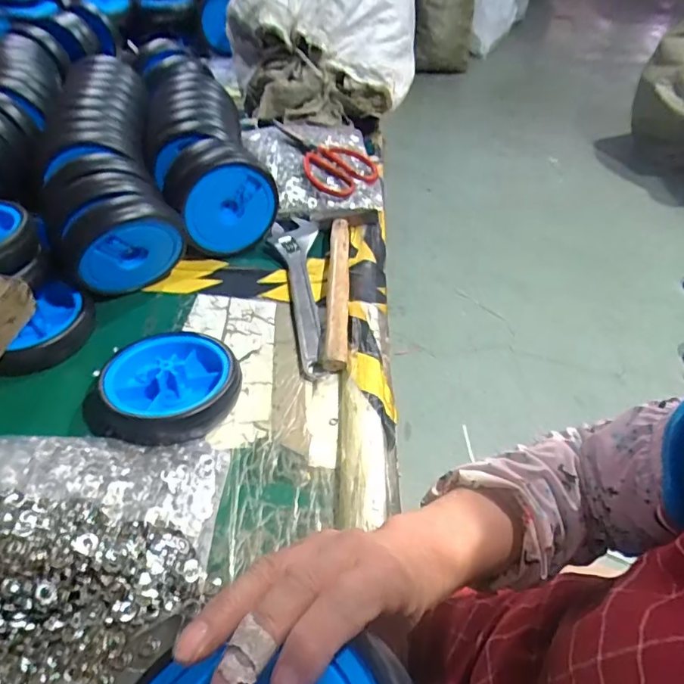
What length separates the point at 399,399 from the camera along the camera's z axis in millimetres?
1409

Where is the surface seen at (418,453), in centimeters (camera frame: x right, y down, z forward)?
(19.3, 28.4, 130.8)

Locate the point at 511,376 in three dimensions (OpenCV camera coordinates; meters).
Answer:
(0.501, 0.101, 1.515)

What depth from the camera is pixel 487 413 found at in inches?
56.73

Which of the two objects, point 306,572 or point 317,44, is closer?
point 306,572

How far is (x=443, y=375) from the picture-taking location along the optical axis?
150.7 centimetres

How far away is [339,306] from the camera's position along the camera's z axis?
604mm

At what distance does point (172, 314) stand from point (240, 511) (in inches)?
10.77

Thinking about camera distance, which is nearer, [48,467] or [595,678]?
[595,678]

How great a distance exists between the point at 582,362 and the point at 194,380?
4.366ft

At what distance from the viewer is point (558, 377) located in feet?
4.962

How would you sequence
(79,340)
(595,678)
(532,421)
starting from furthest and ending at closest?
(532,421), (79,340), (595,678)

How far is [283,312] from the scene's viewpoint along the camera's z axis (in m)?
0.629

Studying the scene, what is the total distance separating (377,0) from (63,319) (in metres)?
0.877

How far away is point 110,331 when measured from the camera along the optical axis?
57.9 cm

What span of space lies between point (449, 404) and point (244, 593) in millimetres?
1276

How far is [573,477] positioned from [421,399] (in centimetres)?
107.4

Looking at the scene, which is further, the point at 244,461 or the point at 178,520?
the point at 244,461

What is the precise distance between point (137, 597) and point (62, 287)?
36.7 centimetres

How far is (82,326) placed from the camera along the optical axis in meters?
0.557

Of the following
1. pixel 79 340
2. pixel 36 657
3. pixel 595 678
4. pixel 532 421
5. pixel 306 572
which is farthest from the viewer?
pixel 532 421

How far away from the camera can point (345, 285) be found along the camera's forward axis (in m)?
0.642

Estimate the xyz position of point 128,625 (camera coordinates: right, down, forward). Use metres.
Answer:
(-0.151, 0.200, 0.363)
